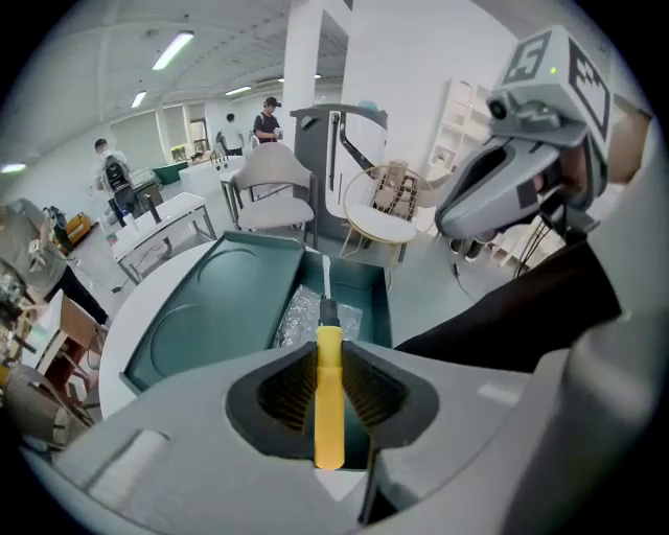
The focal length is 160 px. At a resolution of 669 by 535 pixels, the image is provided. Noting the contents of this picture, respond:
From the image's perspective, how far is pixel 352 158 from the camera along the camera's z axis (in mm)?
994

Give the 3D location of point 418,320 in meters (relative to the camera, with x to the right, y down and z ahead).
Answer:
(0.655, 0.396, 1.043)

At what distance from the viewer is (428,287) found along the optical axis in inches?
49.76

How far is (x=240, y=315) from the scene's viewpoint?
15.5cm

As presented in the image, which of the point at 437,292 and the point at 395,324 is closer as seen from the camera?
the point at 395,324

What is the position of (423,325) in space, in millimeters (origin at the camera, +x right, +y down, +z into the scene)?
(687, 431, 1017)

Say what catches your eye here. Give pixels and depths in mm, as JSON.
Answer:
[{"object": "screwdriver", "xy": [328, 398], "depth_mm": 96}]

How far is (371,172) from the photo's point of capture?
1031 millimetres

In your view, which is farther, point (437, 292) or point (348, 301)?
point (437, 292)

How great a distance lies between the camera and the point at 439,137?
133.2 centimetres

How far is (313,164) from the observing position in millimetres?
1112

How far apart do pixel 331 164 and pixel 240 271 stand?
117.7cm

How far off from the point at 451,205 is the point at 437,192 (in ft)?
3.526

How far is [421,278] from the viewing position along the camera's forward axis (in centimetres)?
133.3

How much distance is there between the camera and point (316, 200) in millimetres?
941

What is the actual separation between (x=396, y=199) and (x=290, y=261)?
1096 mm

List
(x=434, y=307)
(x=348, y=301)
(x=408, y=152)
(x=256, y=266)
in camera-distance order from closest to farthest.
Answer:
(x=256, y=266)
(x=348, y=301)
(x=434, y=307)
(x=408, y=152)
